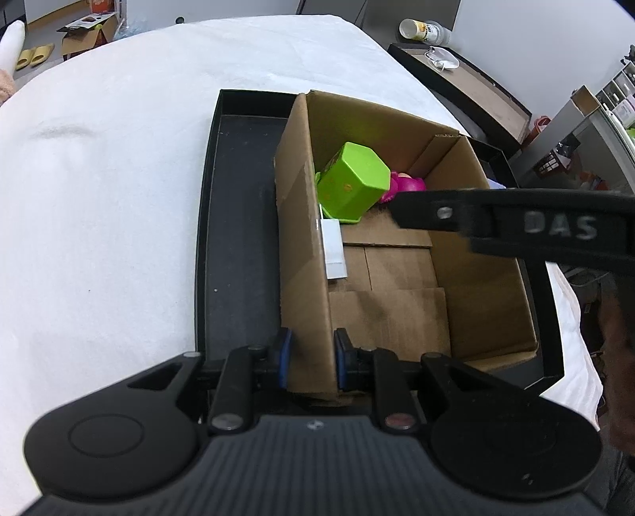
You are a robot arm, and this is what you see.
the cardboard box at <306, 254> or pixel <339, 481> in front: pixel <339, 481>
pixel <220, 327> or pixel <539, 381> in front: pixel <220, 327>
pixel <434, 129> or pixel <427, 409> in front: pixel <427, 409>
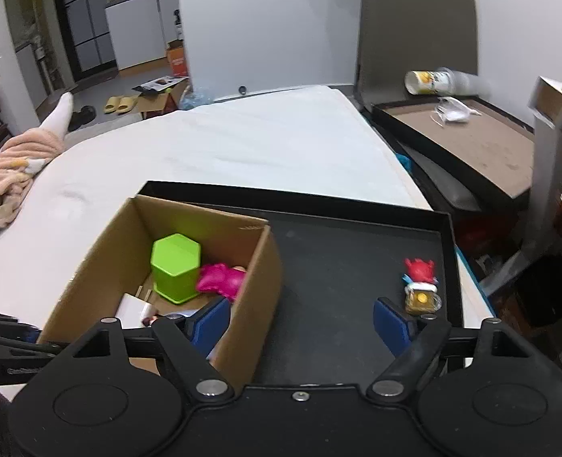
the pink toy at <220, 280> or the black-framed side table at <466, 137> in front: the pink toy
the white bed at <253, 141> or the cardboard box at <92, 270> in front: the cardboard box
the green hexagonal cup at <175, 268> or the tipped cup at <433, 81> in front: the green hexagonal cup
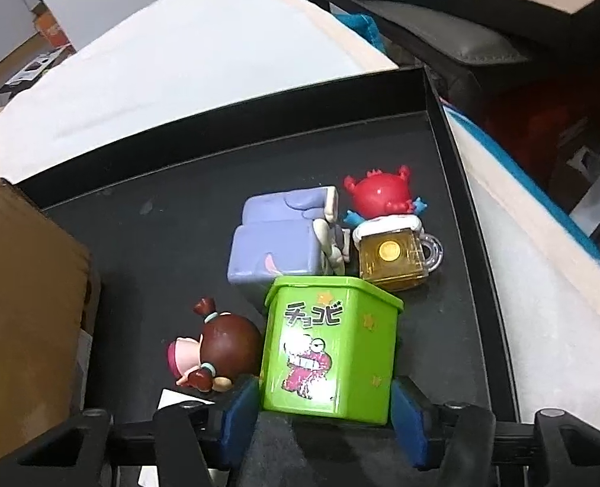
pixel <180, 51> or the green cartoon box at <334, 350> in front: the green cartoon box at <334, 350>
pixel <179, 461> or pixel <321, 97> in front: pixel <179, 461>
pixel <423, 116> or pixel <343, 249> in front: pixel <343, 249>
